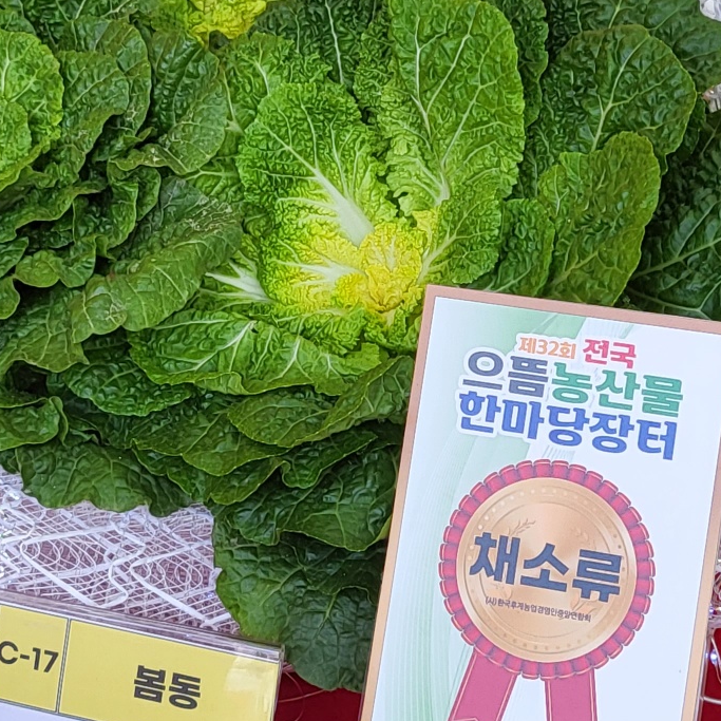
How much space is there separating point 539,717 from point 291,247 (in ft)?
0.92

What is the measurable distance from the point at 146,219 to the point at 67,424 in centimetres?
12

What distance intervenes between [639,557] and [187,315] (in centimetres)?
27

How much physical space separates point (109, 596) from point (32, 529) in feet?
0.19

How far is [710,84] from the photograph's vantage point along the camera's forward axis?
887 millimetres

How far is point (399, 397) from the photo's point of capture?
0.80 meters

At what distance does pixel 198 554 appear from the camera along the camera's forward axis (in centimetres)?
89

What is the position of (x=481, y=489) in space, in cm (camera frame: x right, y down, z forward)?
(6, 6, 76)

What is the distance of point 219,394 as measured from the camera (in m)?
0.86

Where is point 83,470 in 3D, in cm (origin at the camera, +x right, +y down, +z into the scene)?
(-15, 6, 83)

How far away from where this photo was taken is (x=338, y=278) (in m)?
0.88

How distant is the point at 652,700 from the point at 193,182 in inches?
14.2

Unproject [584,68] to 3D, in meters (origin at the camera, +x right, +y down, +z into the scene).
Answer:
(0.12, -0.16, 0.86)

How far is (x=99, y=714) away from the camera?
852 mm

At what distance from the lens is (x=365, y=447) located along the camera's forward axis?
0.84 m

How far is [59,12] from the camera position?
889 mm

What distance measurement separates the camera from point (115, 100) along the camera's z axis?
0.84m

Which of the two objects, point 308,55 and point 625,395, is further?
point 308,55

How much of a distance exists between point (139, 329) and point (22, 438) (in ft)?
0.27
